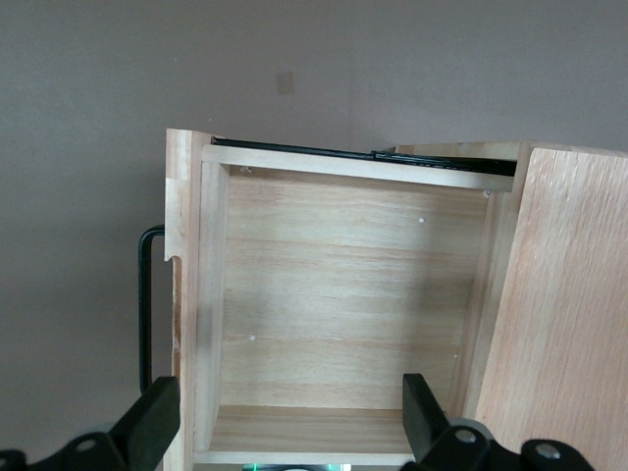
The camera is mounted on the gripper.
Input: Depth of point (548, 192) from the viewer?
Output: approx. 26.9 cm
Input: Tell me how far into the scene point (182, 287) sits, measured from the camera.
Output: approx. 28.3 cm
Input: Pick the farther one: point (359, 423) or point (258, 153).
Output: point (359, 423)
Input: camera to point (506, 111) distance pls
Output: approx. 58.5 cm
